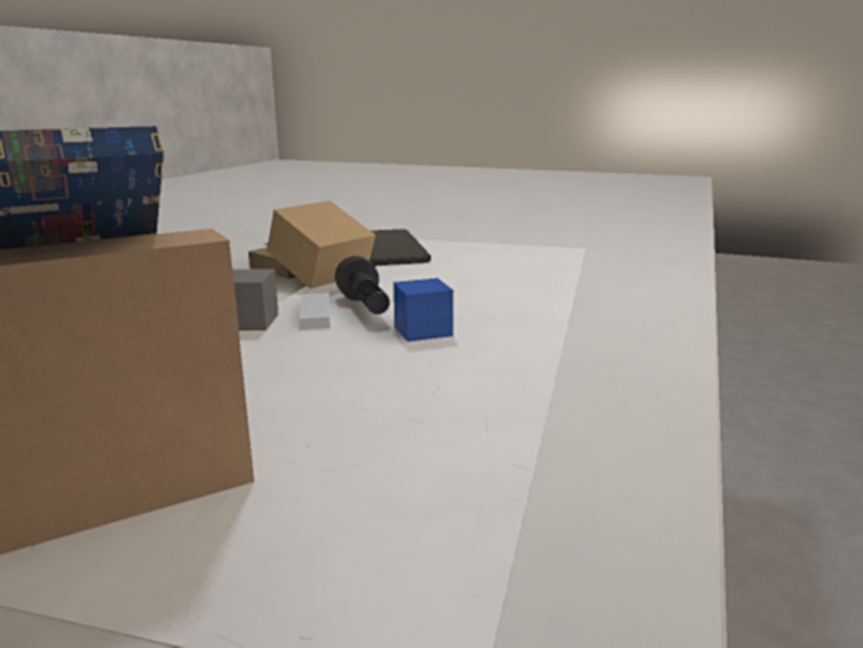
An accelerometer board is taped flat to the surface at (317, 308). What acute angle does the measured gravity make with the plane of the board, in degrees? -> approximately 90°
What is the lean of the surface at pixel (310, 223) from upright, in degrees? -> approximately 68°
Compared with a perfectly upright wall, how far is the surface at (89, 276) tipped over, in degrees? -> approximately 0°
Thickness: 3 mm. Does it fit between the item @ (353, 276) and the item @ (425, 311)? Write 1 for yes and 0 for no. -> 1
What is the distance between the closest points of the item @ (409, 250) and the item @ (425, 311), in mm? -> approximately 189 mm
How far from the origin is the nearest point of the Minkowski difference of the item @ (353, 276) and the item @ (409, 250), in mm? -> approximately 100 mm
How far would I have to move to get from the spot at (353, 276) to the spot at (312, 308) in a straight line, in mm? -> approximately 52 mm
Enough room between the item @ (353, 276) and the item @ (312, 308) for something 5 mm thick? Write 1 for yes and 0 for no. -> 1
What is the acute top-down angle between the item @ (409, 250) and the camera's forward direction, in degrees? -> approximately 12°
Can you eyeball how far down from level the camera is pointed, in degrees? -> approximately 19°
